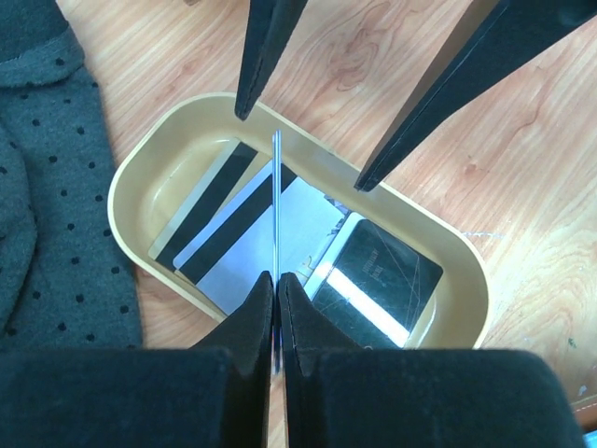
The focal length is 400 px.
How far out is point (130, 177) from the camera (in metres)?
0.203

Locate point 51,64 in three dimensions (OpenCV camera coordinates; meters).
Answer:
(-0.142, -0.091, 0.224)

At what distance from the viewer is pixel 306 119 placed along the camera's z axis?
0.848ft

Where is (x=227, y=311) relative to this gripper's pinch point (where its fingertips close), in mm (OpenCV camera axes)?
(-31, 26, 63)

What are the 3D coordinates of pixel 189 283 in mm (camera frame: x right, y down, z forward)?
(-59, 32, 214)

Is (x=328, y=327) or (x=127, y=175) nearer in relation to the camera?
(x=328, y=327)

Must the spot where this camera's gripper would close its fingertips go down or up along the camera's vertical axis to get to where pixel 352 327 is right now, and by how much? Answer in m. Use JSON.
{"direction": "down", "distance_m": 0.035}

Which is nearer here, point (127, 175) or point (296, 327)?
point (296, 327)

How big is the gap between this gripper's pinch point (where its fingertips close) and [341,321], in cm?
8.0

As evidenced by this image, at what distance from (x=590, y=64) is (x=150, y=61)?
0.305 m

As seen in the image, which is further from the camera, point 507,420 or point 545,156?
point 545,156

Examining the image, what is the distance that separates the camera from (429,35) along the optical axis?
285 millimetres

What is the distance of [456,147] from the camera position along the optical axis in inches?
10.36

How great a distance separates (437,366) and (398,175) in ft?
0.755

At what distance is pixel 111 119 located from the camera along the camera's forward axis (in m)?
0.246

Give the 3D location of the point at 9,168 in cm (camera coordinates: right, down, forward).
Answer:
(-14.3, -2.7, 19.3)

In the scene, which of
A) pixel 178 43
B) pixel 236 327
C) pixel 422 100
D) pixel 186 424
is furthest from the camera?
pixel 178 43

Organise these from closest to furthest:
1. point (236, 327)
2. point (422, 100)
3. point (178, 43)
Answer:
point (236, 327), point (422, 100), point (178, 43)

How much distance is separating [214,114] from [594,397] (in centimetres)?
23.1

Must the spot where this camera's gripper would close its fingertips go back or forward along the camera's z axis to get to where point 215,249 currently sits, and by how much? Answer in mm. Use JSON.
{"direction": "forward", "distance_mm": 72}

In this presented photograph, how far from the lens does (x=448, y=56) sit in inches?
4.50

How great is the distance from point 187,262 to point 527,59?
17.7 cm

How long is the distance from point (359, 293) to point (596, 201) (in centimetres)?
17.1

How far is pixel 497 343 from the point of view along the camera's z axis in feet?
0.763

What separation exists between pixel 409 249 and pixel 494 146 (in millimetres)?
99

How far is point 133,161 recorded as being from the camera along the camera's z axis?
0.652 feet

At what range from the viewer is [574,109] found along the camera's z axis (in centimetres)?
27.9
